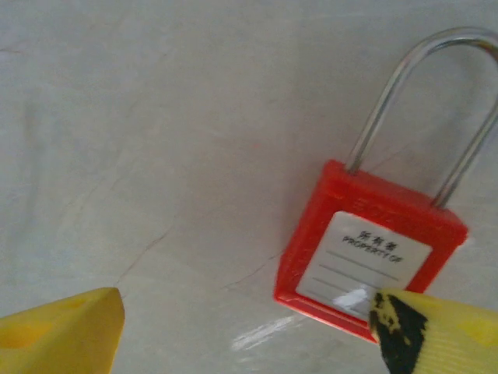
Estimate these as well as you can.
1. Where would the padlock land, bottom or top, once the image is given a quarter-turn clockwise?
bottom
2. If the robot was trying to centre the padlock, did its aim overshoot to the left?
yes
